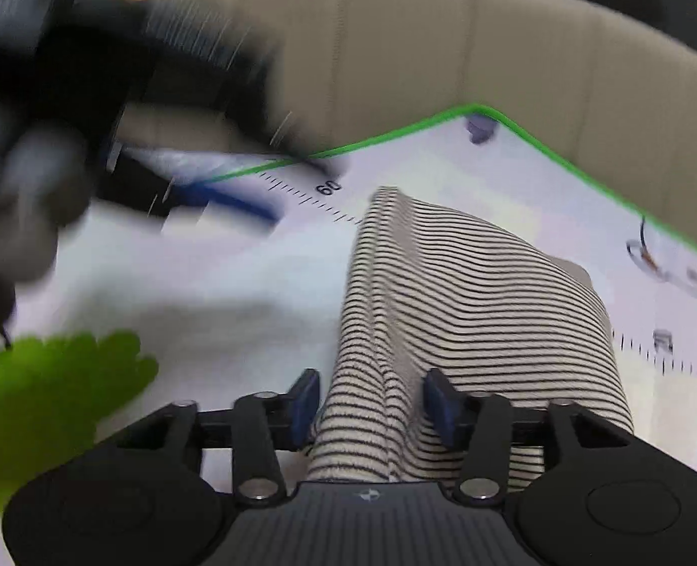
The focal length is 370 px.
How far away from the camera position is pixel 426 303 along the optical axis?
0.154 m

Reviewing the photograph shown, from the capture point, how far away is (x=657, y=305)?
0.973ft

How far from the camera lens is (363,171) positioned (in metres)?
0.464

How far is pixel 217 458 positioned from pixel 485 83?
20.97 inches

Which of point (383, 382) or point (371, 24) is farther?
point (371, 24)

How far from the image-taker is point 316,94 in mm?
526

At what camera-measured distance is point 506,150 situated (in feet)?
1.529

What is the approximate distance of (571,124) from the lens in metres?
0.433

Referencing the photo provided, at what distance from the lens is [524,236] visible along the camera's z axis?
382mm

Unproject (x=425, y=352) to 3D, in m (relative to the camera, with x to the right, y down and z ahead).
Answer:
(0.030, 0.027, 0.142)

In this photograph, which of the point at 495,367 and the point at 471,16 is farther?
the point at 471,16

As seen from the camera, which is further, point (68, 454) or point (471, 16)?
point (471, 16)

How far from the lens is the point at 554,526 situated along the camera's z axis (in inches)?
1.64

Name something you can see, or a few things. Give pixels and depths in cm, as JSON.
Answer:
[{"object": "play mat", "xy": [244, 271], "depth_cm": 30.4}, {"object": "striped garment", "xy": [466, 292], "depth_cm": 16.1}, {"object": "beige padded wall", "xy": [516, 81], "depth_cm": 43.3}]

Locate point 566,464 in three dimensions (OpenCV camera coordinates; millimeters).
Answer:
(41, 34, 56)

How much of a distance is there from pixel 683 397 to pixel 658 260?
0.254 metres

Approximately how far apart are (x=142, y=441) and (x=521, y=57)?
22.43 inches

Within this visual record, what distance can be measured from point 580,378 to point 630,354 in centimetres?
18.0
